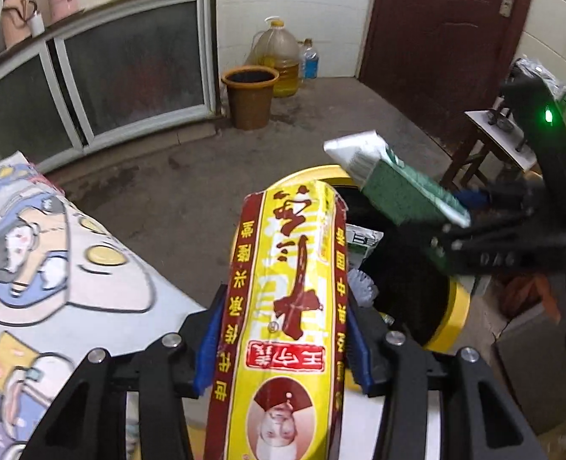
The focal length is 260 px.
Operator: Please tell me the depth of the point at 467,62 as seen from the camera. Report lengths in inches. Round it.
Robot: 35 inches
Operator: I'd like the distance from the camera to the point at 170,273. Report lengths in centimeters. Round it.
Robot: 76 centimeters
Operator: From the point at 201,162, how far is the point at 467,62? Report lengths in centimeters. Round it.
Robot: 143 centimeters
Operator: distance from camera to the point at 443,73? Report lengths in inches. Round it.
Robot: 42 inches
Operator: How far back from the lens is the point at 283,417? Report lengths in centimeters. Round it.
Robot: 6 centimeters
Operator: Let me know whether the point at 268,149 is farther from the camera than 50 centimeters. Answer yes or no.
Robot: yes
